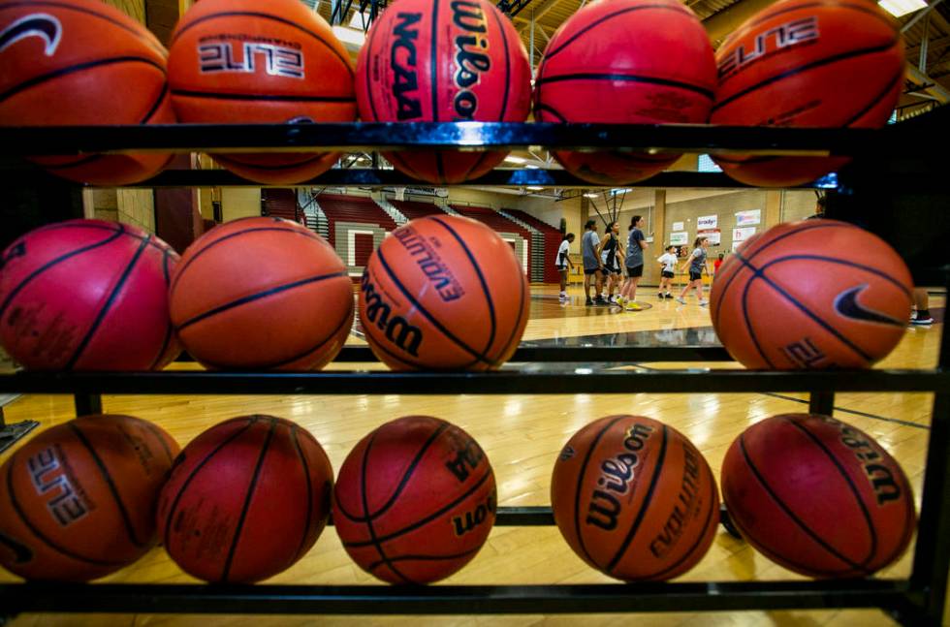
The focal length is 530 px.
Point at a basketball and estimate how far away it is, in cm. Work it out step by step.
Pixel: (812, 297)
Endpoints: (710, 305), (911, 290)
Apparent size = sqrt((911 - 710)^2 + (305 - 290)^2) = 202 px
True size ≈ 23.7 cm
Depth = focal length * true size / apparent size = 530 * 23.7 / 202 = 62.2 cm
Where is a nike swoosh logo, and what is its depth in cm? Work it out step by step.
Pixel: (860, 310)
Endpoints: (836, 297), (902, 328)
Apparent size = sqrt((902 - 836)^2 + (328 - 297)^2) = 73 px
True size ≈ 8.4 cm
Depth = focal length * true size / apparent size = 530 * 8.4 / 73 = 61.0 cm
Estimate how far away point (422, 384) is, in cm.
59.7
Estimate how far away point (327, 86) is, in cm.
65.1
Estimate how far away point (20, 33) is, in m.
0.610
